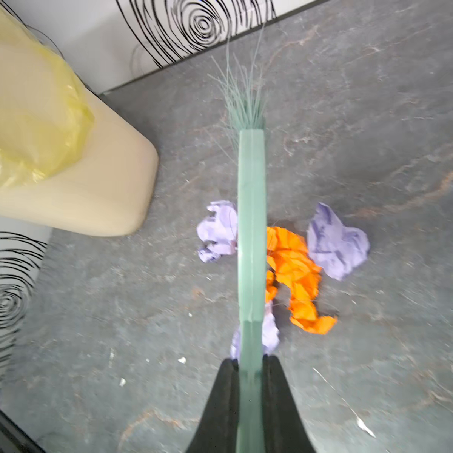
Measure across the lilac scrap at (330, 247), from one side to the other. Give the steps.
True span ~ 4.9 cm
Edge pixels: (318, 265), (345, 227)
Span in the image = sqrt((345 - 318)**2 + (265 - 227)**2) = 47 px
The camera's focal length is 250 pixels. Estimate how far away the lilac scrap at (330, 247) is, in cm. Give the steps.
Depth = focal length * true span / span in the image = 250 * 4.9 / 47 = 26.1 cm
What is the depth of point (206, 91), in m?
0.472
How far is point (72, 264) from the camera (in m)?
0.529
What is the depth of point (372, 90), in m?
0.312
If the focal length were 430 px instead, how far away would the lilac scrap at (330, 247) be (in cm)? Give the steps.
Depth = focal length * true span / span in the image = 430 * 4.9 / 47 = 44.8 cm
